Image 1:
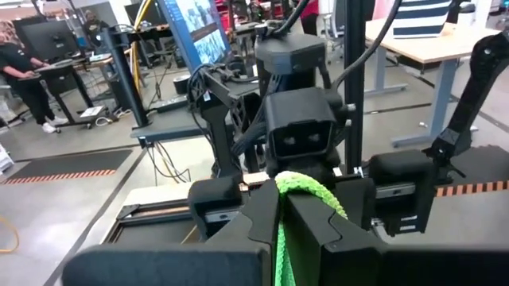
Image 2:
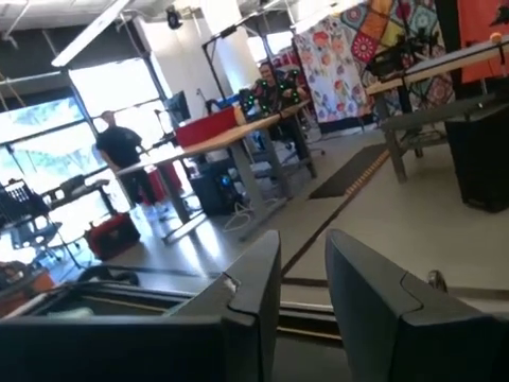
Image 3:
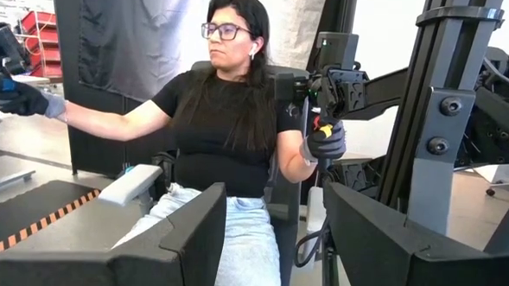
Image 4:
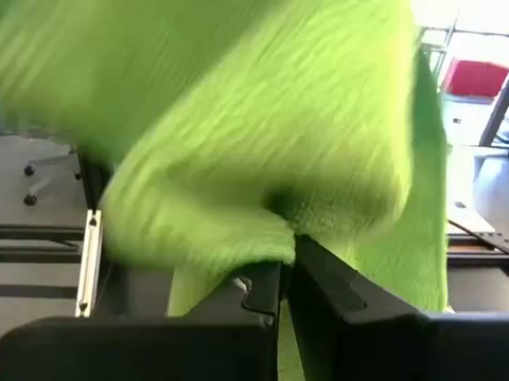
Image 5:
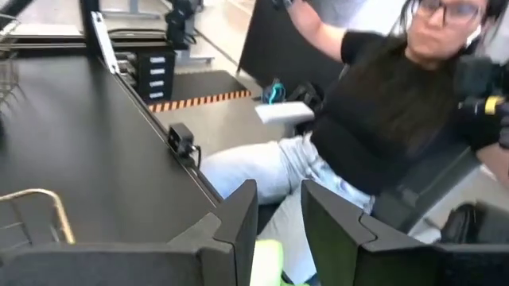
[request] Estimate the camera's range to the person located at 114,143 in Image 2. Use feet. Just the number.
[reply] 14.7
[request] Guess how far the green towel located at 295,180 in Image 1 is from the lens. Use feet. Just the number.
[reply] 0.3
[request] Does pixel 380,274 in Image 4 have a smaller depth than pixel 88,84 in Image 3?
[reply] Yep
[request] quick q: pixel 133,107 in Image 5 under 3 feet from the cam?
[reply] Yep
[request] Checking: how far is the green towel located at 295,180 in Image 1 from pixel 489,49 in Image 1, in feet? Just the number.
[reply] 2.0
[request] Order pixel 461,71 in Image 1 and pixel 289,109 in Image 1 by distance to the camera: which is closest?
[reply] pixel 289,109 in Image 1
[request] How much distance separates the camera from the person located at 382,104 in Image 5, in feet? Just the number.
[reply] 2.3
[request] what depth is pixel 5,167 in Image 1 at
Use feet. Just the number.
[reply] 11.2
